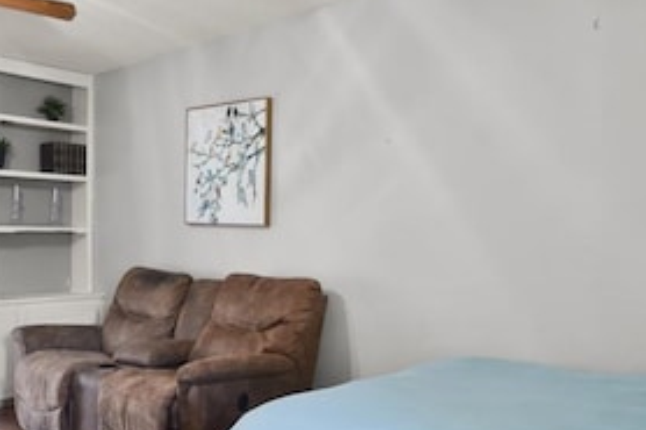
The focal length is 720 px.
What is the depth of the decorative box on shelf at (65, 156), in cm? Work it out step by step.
Opposite edges: (39, 158), (86, 158)
Real size: about 36.2 cm
Apparent size = 86 - 39 = 47 px
Depth = focal length * real size / apparent size = 720 * 36.2 / 47 = 554.6 cm
